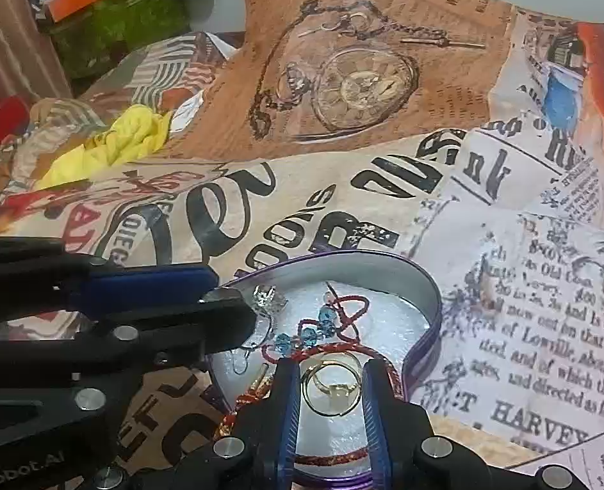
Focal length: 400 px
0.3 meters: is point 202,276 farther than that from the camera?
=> no
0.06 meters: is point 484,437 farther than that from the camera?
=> yes
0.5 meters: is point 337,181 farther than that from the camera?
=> no
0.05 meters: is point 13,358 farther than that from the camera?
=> yes
